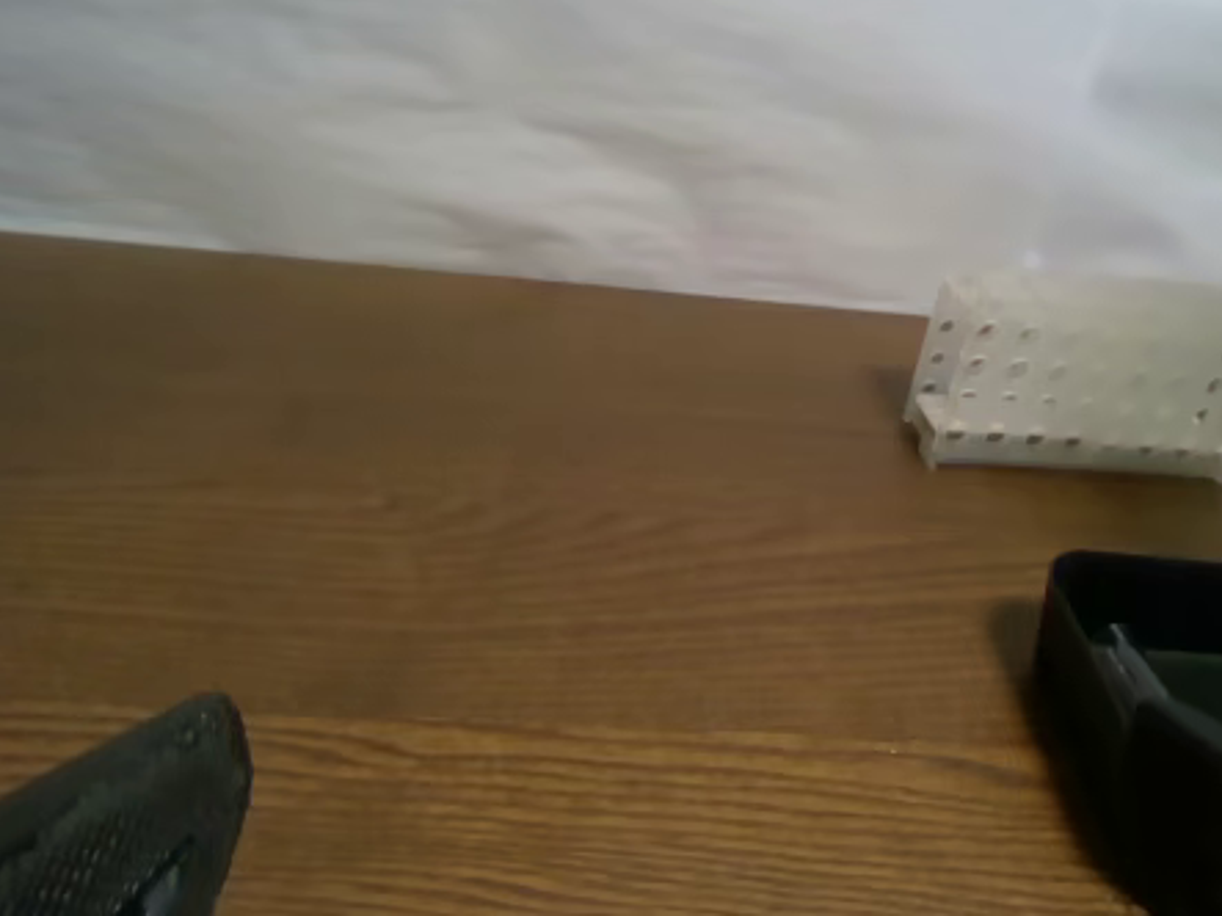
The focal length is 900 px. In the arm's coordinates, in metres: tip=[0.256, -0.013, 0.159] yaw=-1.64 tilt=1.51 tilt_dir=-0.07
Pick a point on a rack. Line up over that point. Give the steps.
Rack: pixel (1096, 382)
Going straight down, the gripper lands: below the picture
Offset right in the picture ~ 0.217 m
Offset up in the picture ~ 0.349 m
Picture right, in the arm's axes = (cos(yaw), sin(yaw)) = (cos(-1.64), sin(-1.64)) = (-0.069, -0.998)
Picture up, in the arm's axes = (-sin(yaw), cos(yaw)) = (0.998, -0.069)
Move = offset right * picture right + offset up * picture up = 0.217 * (-0.069, -0.998) + 0.349 * (0.998, -0.069) = (0.333, -0.241) m
New position = tip + move = (0.256, -0.013) + (0.333, -0.241) = (0.589, -0.254) m
Distance to move = sqrt(0.333**2 + (-0.241)**2) = 0.411 m
Lined up already (within 0.02 m)? 0.411 >= 0.02, so no
